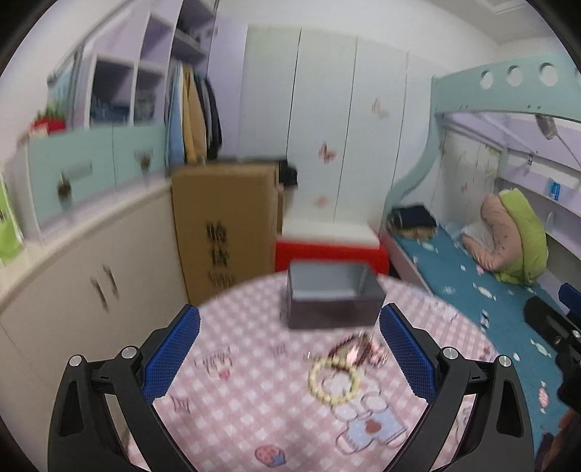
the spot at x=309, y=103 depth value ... 1.33 m.
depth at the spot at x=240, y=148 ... 1.49 m.
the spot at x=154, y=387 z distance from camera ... 0.06 m.
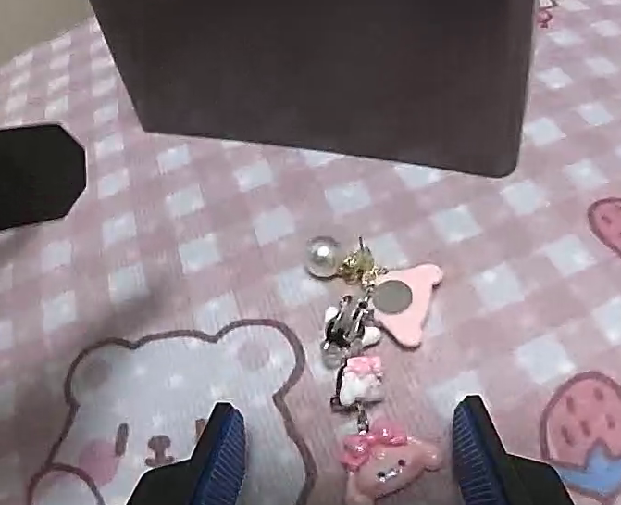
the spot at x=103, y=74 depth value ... 0.26 m.
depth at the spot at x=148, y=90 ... 0.20 m.
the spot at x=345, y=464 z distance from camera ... 0.13 m.
